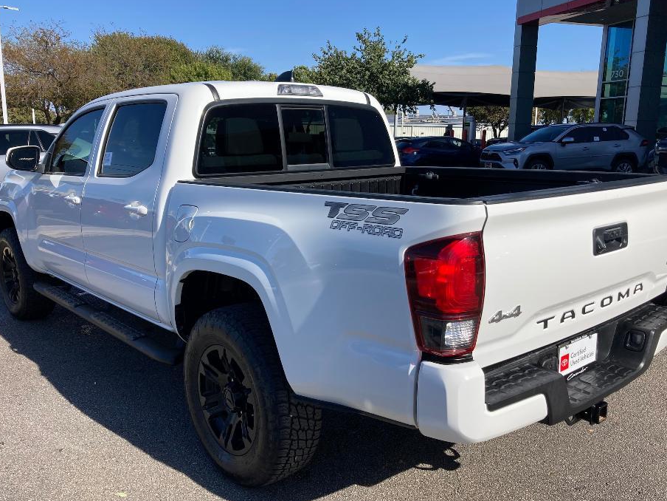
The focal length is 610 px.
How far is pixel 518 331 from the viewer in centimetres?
235

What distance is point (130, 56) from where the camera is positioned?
43.0 m

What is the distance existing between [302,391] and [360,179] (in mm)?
2115

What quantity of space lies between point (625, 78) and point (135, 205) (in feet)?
77.2

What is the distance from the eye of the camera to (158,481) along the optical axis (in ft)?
9.97

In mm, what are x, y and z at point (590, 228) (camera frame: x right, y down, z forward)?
(1080, -92, 2536)

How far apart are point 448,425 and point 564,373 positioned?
31.6 inches

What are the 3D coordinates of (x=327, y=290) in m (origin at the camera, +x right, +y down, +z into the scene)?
(-0.02, 0.16, 2.39)

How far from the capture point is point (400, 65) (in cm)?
3210

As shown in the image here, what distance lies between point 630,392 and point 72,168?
4.19 meters

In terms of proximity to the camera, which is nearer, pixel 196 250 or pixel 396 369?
pixel 396 369

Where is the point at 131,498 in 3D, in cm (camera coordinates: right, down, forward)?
(-96, 118, 289)

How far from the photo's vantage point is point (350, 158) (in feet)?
14.4

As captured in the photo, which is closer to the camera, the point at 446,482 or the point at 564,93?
the point at 446,482

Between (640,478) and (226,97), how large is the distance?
3024mm

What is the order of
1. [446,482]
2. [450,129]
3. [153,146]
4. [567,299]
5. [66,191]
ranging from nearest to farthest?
[567,299] → [446,482] → [153,146] → [66,191] → [450,129]

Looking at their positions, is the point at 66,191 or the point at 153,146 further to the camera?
the point at 66,191

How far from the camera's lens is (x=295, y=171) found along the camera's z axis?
13.1ft

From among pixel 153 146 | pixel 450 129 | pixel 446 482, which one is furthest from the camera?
pixel 450 129

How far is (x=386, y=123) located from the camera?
4.69 m

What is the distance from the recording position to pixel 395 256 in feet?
7.15

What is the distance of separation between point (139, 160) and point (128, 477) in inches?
70.9

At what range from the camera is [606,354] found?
2924mm
